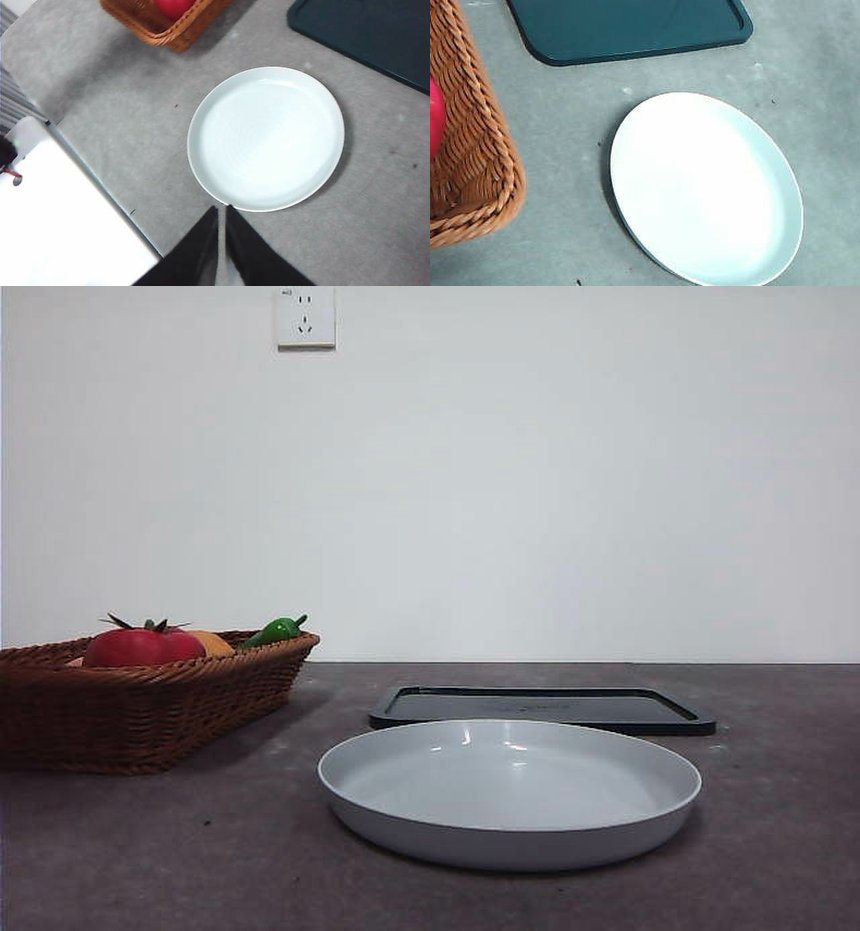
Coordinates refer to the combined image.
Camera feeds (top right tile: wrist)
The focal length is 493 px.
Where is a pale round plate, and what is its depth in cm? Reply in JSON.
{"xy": [705, 190], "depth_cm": 43.8}
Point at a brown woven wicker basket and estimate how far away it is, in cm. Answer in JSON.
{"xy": [481, 173], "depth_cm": 32.2}
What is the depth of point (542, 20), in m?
0.447
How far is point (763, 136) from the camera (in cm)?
47.7
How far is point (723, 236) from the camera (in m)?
0.425
